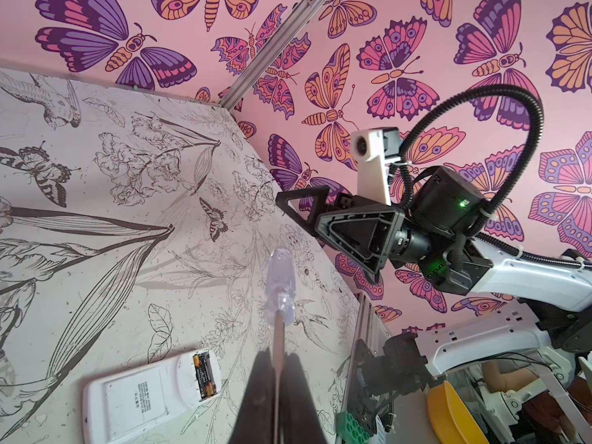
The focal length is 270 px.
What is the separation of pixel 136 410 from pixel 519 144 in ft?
2.903

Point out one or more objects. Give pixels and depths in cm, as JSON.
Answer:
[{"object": "batteries", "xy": [205, 376], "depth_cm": 32.9}]

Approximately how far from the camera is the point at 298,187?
884mm

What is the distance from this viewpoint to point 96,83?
0.487 metres

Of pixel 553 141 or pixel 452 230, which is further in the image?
pixel 553 141

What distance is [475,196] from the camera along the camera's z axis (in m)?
0.322

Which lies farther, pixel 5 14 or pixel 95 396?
pixel 5 14

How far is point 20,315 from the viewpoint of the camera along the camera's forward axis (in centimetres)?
22.9

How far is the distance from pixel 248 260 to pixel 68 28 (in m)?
0.453

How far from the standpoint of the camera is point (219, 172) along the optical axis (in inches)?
24.06

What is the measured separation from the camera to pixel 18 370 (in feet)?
0.699

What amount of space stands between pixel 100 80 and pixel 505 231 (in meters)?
0.992

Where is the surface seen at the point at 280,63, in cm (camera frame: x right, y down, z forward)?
(-5.1, -45.0, 80.9)

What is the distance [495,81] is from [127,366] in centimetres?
88.5

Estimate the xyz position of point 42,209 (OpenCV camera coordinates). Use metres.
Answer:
(-0.286, -0.013, 0.285)

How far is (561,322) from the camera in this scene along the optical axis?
17.79 inches

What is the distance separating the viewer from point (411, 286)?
0.863 meters

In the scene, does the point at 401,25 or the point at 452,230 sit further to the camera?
the point at 401,25
